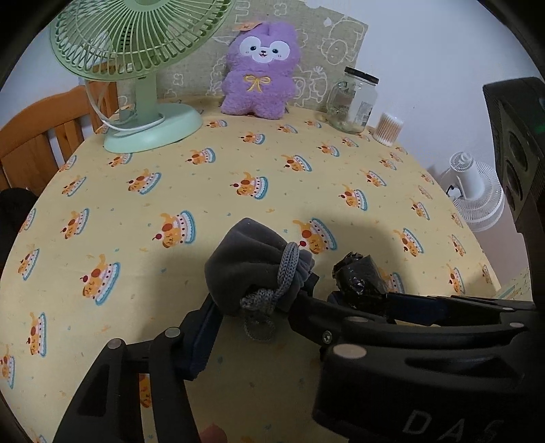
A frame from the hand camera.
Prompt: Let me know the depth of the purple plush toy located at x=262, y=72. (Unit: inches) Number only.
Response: 10.8

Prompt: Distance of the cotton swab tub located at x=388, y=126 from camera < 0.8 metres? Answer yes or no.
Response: Yes

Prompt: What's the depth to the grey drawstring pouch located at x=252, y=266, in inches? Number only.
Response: 3.8

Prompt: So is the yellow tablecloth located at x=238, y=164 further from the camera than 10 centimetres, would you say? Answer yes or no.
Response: Yes

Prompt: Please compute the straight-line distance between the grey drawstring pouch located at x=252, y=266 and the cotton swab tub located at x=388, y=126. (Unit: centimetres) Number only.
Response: 45.6

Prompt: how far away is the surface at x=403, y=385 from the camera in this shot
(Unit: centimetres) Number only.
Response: 2.6

